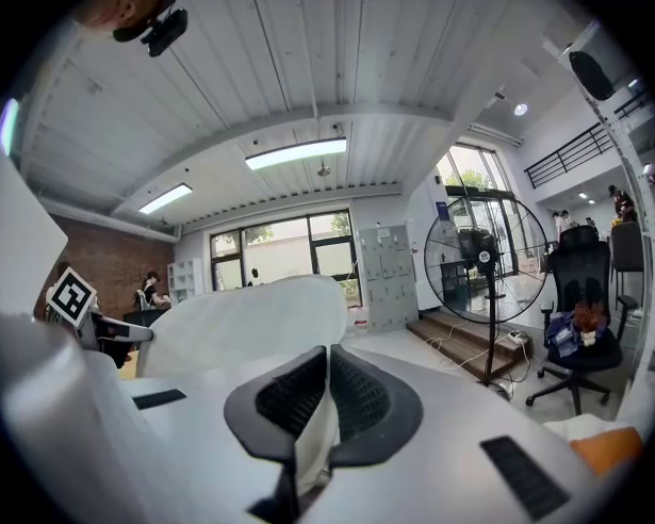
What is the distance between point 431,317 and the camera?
2.513 meters

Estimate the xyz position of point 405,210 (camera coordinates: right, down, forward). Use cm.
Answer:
(188.9, -126.5, 360.7)

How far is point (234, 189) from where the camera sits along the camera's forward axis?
2824 mm

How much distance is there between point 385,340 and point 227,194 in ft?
13.618

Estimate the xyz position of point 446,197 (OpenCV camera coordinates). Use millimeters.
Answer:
(3181, -1739, 3567)

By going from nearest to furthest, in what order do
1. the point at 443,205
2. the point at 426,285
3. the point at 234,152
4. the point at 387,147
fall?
the point at 234,152
the point at 387,147
the point at 426,285
the point at 443,205

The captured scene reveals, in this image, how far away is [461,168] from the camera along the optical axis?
3913 millimetres

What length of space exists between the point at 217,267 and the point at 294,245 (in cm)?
228.0

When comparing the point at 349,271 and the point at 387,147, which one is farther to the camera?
the point at 349,271

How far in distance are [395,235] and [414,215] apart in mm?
1170

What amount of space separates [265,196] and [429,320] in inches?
166.27

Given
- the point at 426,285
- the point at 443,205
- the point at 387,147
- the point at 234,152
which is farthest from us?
the point at 443,205

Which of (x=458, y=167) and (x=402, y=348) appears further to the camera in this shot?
(x=458, y=167)

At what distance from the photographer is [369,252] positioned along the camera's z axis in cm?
298.1

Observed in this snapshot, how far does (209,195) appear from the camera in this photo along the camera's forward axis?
2780mm

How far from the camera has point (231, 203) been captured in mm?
3337

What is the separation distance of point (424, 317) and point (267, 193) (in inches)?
162.60

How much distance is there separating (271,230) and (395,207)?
124.51 inches

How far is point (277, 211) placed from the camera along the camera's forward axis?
3748 millimetres

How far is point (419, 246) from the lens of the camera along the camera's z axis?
2964 mm

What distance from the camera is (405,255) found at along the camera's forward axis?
2946 millimetres

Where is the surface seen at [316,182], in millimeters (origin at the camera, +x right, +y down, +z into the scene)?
(-225, -1674, 3196)

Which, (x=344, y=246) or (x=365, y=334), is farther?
(x=344, y=246)
